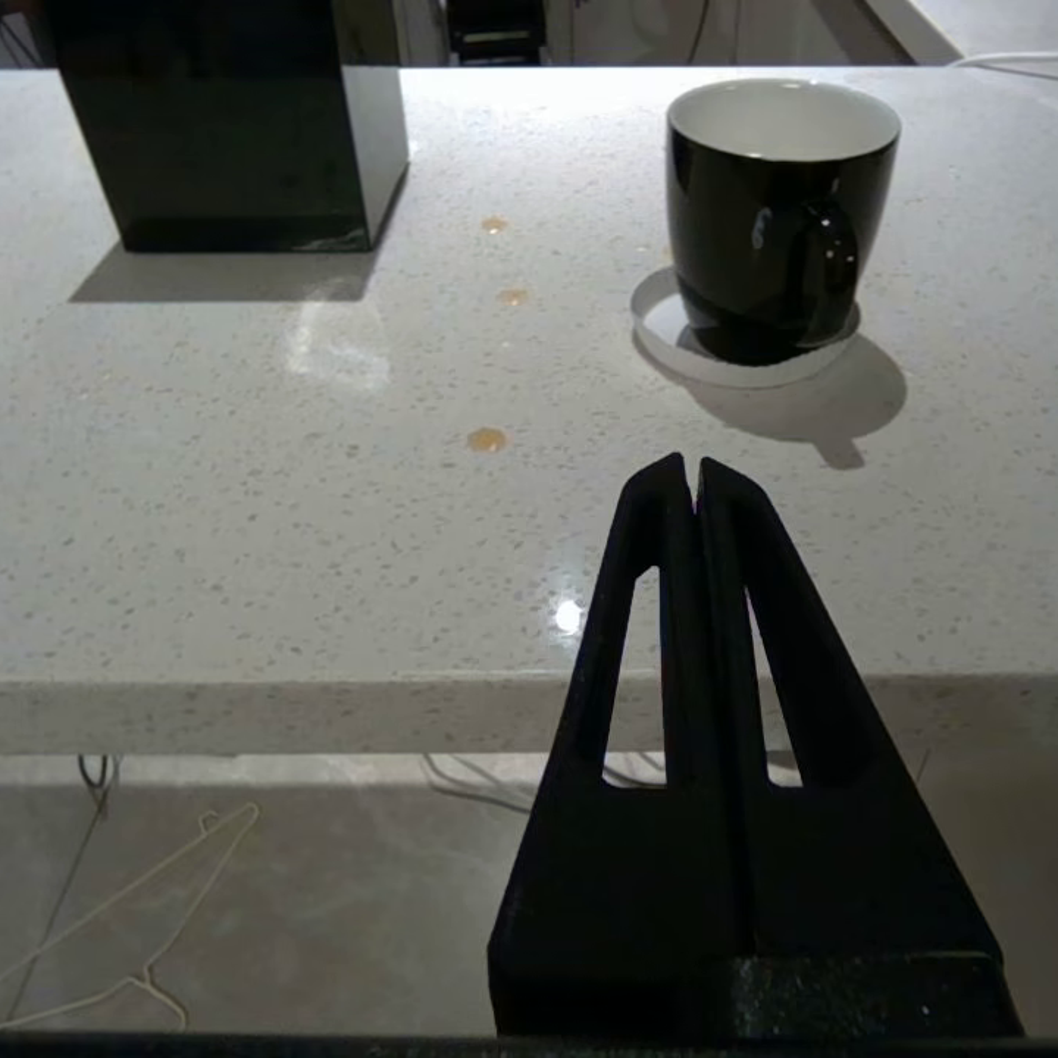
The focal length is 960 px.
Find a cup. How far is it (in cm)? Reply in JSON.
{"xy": [742, 259], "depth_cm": 36.9}
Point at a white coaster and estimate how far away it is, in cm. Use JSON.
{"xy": [657, 306], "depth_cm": 43.3}
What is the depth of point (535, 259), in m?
0.492
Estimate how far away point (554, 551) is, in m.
0.331
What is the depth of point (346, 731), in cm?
30.4
